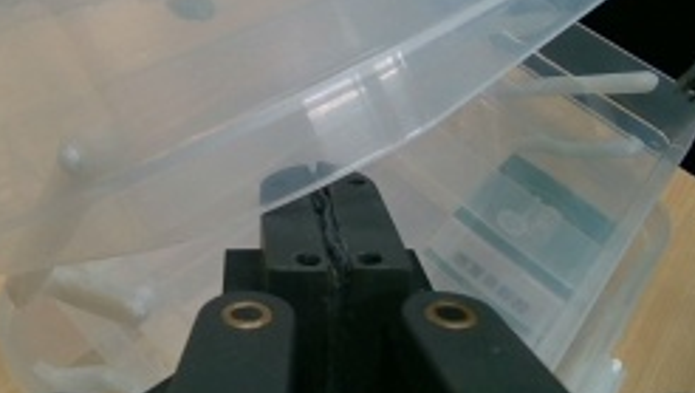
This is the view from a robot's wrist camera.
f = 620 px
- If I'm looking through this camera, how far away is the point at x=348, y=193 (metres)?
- 0.105 metres
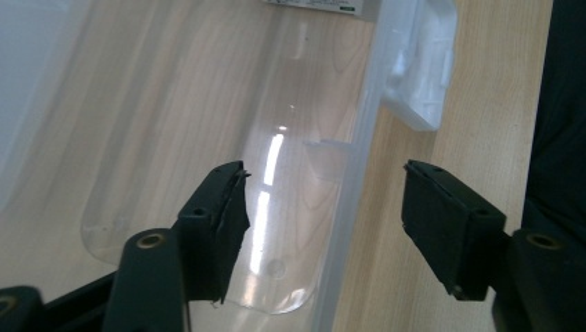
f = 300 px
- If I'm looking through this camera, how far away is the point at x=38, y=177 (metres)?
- 0.230 metres
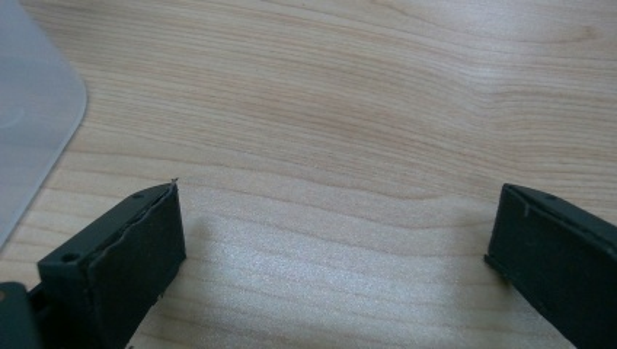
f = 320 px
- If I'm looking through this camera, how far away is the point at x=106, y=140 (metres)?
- 0.112 metres
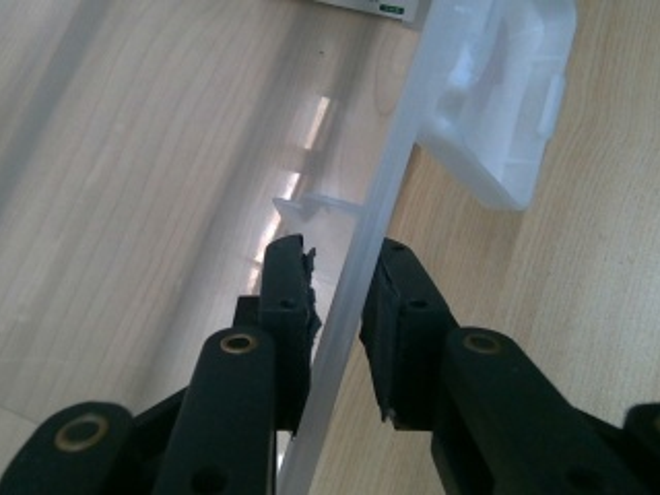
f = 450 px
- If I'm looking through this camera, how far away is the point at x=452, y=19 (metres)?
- 0.094 metres
